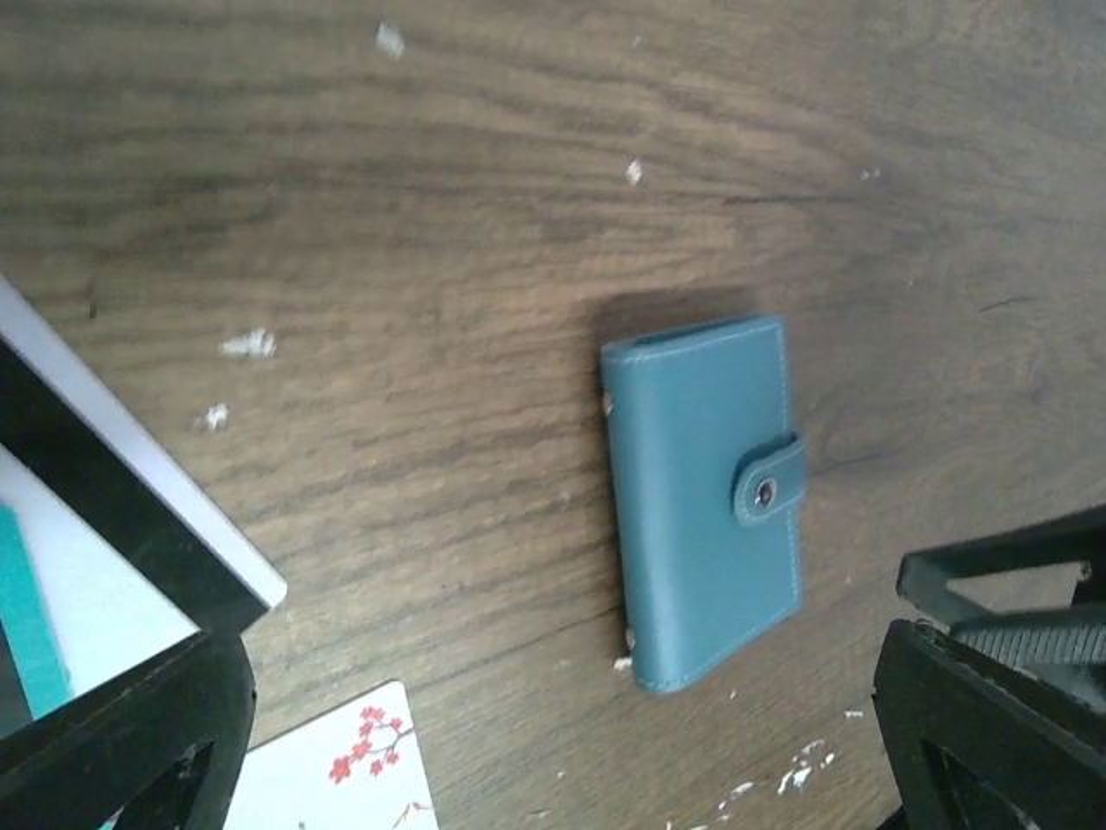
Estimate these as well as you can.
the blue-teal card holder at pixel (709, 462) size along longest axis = 0.105 metres
